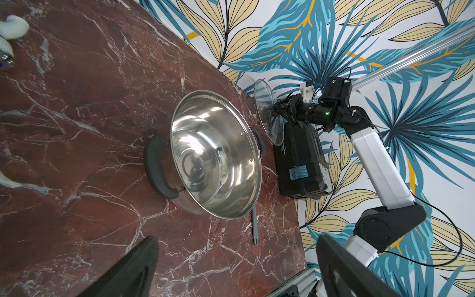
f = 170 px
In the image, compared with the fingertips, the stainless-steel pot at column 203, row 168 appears higher.
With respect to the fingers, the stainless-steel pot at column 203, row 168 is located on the left.
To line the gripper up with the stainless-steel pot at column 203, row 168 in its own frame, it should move 0.09 m left and 0.16 m down.
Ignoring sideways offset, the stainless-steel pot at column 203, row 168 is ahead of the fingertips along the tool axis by 0.31 m.
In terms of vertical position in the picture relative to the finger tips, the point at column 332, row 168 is further up.
